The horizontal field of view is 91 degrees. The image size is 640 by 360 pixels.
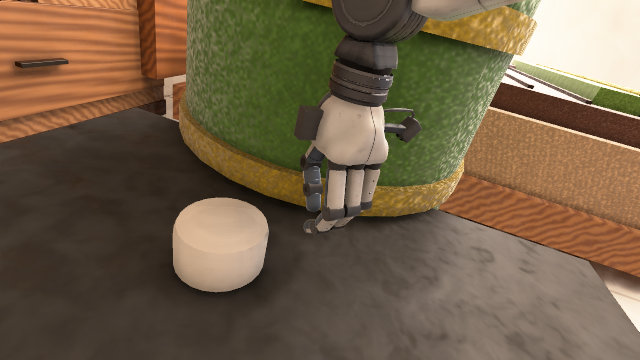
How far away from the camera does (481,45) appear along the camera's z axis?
0.416m

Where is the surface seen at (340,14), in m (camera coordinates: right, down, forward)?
(0.017, -0.139, 0.263)

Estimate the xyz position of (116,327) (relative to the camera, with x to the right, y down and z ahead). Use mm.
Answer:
(-185, 134, 285)

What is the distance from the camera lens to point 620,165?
1191 millimetres

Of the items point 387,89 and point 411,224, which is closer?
point 387,89

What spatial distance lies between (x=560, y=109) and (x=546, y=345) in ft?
3.848

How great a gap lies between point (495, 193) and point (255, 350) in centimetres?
131.2

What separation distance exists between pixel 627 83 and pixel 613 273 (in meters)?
3.240

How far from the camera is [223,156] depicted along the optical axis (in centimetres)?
51.3

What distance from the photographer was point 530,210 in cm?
131.5

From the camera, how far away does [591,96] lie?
127.8cm

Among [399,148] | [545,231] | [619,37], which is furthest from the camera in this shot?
[619,37]

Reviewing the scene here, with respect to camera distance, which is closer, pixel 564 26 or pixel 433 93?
pixel 433 93

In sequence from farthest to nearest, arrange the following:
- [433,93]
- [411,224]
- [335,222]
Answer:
[411,224] > [433,93] > [335,222]

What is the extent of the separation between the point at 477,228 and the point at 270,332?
43.9cm

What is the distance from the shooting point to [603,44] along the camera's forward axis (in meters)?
3.376

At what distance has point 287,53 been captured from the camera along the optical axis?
0.414m

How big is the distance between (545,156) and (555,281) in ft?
3.141

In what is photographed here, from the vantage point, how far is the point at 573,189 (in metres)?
1.272

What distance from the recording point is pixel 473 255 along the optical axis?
0.505 metres

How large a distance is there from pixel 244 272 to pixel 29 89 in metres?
1.300

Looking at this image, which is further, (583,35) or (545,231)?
(583,35)

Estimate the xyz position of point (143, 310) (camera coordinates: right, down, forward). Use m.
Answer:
(-0.171, 0.127, 0.305)
